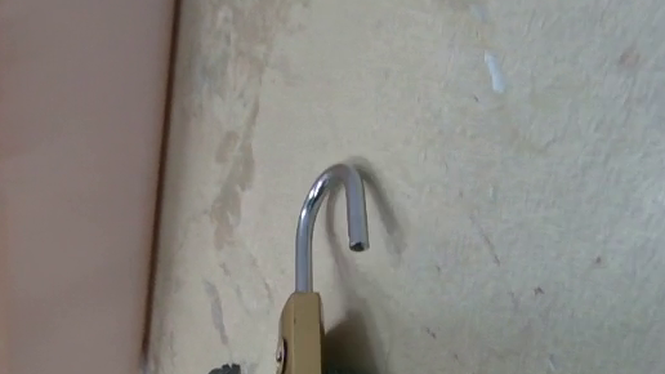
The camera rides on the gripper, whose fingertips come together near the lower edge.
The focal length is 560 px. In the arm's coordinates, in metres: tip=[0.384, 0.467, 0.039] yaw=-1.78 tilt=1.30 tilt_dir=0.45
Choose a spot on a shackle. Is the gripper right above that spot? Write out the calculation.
Shackle: at (304, 237)
Spot straight below the gripper: (286, 363)
Offset right in the picture ≈ -0.008 m (measured parallel to the ground, though from here the point appears right of the landing spot)
Offset up in the picture ≈ 0.035 m
Picture right, in the arm's axes = (cos(yaw), sin(yaw)) = (cos(-1.78), sin(-1.78)) = (-0.208, -0.978)
Picture up, in the arm's axes = (-sin(yaw), cos(yaw)) = (0.978, -0.208)
Move = offset right × picture right + offset up × picture up = -0.008 × (-0.208, -0.978) + 0.035 × (0.978, -0.208) = (0.036, 0.001) m
Goal = tip + move = (0.384, 0.467) + (0.036, 0.001) = (0.420, 0.468) m
Length of the move = √(0.036² + 0.001²) = 0.036 m
Lined up (within 0.02 m)? 0.036 ≥ 0.02, so no
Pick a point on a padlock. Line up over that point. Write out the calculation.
Padlock: at (303, 365)
Spot straight below the gripper: (286, 363)
Offset right in the picture ≈ 0.017 m
Offset up in the picture ≈ 0.002 m
Picture right, in the arm's axes = (cos(yaw), sin(yaw)) = (cos(-1.78), sin(-1.78)) = (-0.208, -0.978)
Picture up, in the arm's axes = (-sin(yaw), cos(yaw)) = (0.978, -0.208)
Move = offset right × picture right + offset up × picture up = 0.017 × (-0.208, -0.978) + 0.002 × (0.978, -0.208) = (-0.002, -0.017) m
Goal = tip + move = (0.384, 0.467) + (-0.002, -0.017) = (0.382, 0.450) m
Length of the move = √((-0.002)² + (-0.017)²) = 0.017 m
Lined up to begin with (within 0.02 m)? 0.017 < 0.02, so yes
